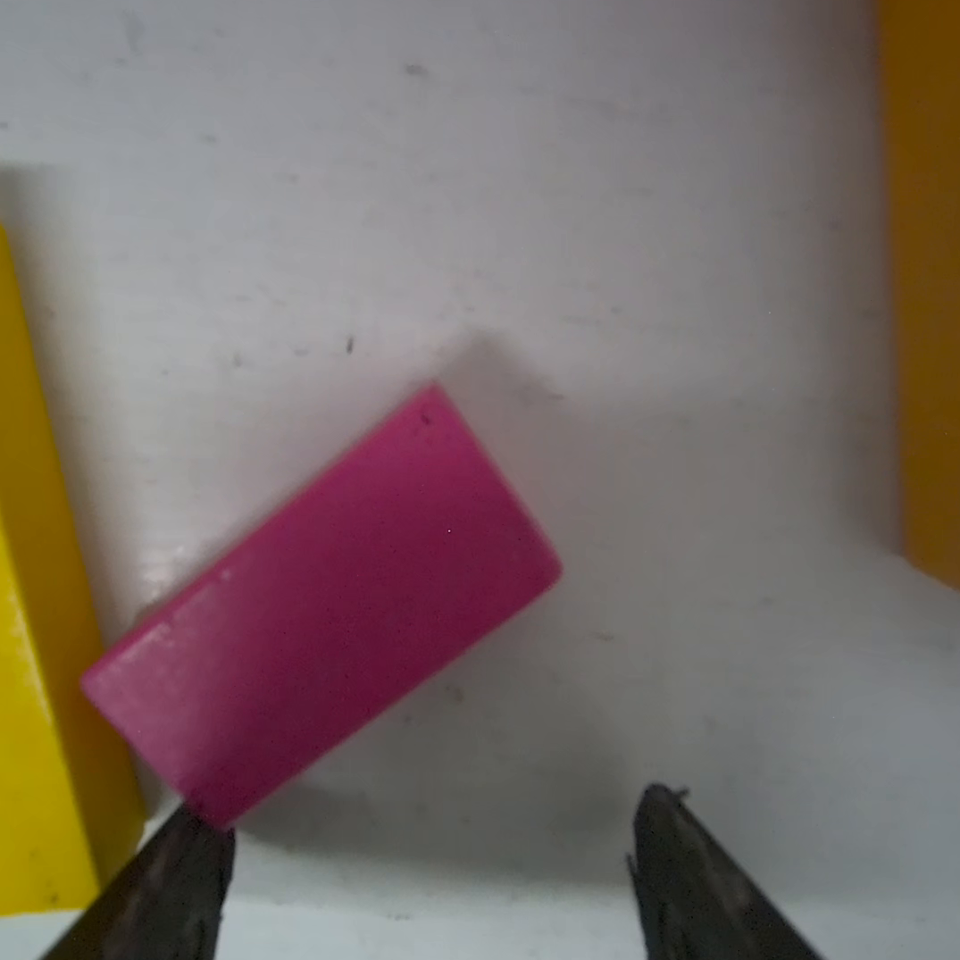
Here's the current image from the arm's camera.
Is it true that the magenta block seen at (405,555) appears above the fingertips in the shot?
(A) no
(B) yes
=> (B)
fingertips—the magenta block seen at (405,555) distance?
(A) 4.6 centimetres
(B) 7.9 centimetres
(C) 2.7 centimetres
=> (A)
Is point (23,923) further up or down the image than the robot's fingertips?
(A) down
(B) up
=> (A)
